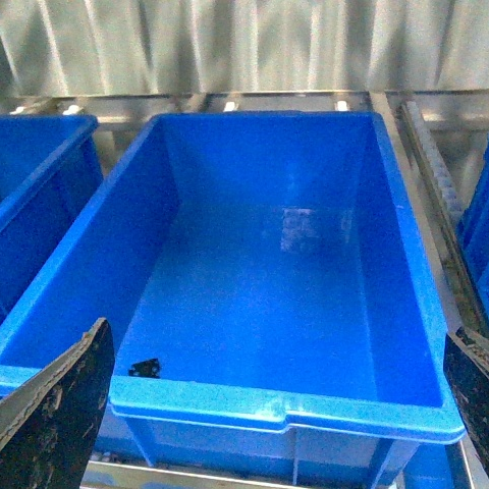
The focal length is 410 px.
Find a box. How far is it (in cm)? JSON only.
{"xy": [223, 396], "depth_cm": 26.9}
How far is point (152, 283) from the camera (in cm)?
60.5
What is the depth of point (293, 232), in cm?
69.1
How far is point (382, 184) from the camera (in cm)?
54.6
